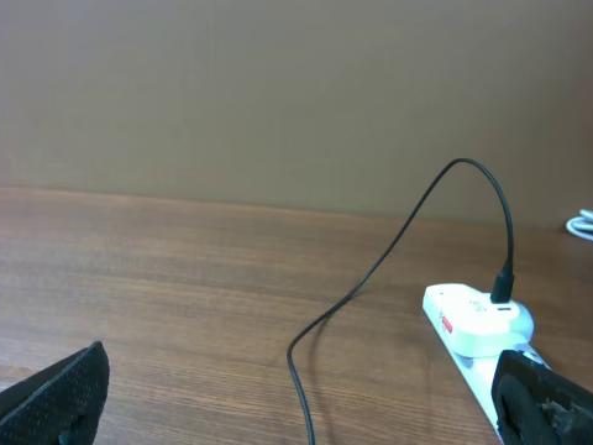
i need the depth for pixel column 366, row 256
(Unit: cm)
50.8 centimeters
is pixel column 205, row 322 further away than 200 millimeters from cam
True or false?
true
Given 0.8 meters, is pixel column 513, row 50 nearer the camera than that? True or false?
true
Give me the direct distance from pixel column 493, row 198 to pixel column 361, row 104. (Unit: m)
0.243 meters
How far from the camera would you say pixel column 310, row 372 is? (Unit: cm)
33.5 centimeters
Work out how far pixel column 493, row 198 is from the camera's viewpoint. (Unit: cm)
59.2 centimeters
